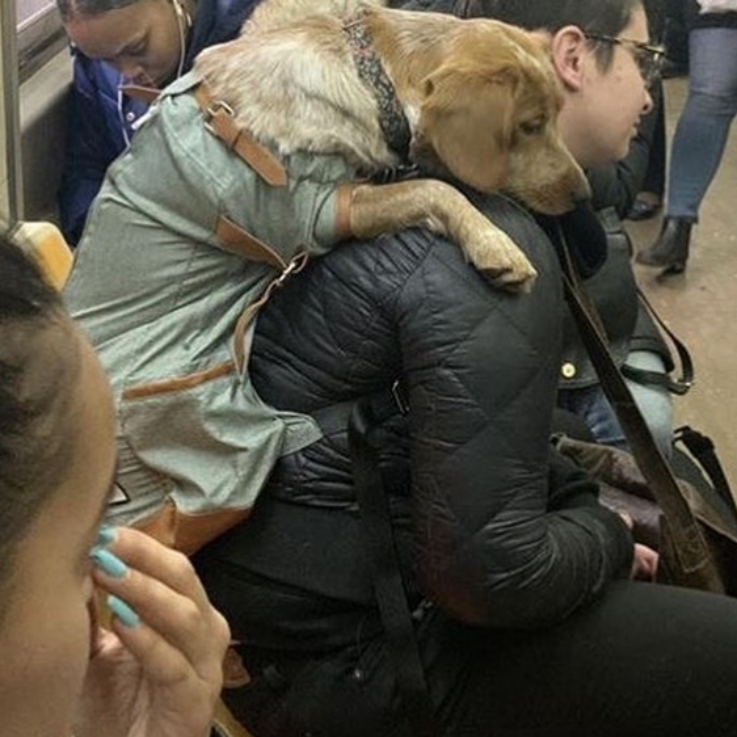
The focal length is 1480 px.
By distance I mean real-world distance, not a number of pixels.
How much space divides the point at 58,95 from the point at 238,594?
202 cm

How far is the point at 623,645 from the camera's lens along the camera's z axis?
1650 mm

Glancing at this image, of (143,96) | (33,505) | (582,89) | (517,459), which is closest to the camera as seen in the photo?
(33,505)

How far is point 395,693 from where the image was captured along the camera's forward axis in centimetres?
162

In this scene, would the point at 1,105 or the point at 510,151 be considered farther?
the point at 1,105

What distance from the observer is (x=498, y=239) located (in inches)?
60.4

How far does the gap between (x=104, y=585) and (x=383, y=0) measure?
2350 millimetres

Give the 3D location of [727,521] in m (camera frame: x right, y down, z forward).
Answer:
(0.50, 0.21, 2.03)

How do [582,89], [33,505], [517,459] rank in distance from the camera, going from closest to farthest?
[33,505], [517,459], [582,89]

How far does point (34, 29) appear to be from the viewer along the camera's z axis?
12.1ft

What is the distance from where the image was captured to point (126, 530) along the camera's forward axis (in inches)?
39.3

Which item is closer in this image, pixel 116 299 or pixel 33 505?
pixel 33 505

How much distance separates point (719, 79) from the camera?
4.59 metres

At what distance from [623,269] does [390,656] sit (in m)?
0.98

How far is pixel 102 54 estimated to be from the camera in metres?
2.83

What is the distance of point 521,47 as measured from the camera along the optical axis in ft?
5.71

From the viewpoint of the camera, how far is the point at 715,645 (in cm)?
167

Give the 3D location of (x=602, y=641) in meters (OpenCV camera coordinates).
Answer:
(0.26, 0.31, 1.65)

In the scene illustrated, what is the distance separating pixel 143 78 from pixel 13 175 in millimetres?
319

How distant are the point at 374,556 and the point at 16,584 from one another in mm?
950

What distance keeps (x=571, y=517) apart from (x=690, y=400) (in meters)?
2.15

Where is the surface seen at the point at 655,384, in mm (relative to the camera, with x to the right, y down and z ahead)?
(471, 27, 2423)
